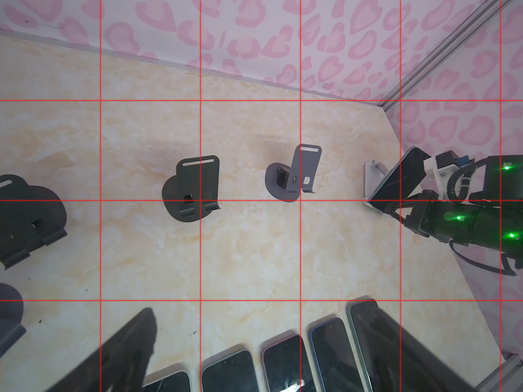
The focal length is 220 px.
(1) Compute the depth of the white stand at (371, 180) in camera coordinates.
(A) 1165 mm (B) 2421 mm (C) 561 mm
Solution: C
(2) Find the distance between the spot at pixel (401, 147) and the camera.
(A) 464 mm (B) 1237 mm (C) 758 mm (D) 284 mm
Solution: C
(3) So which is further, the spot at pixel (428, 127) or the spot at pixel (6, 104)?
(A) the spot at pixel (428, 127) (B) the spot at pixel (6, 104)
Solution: A
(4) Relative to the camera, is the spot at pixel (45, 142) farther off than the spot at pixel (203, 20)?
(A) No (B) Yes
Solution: A
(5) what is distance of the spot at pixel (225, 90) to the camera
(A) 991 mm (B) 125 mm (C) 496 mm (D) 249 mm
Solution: C
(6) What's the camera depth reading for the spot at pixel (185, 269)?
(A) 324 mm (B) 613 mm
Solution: A
